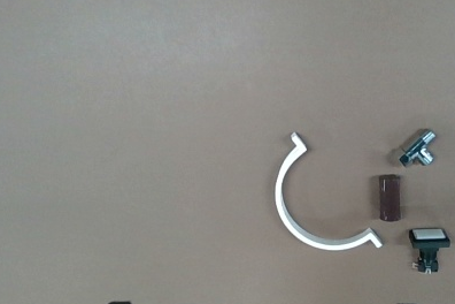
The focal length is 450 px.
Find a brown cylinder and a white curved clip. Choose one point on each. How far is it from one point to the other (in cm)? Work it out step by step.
Brown cylinder: at (388, 183), depth ≈ 60.8 cm
White curved clip: at (369, 235), depth ≈ 62.5 cm
Gap in the image plane ≈ 7.7 cm
Depth gap = 62.5 − 60.8 = 1.7 cm
Distance = √(gap in the image plane² + depth gap²) = √(7.7² + 1.7²) = 7.9 cm
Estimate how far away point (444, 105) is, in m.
0.606
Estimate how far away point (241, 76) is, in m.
0.616
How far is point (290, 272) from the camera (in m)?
0.666
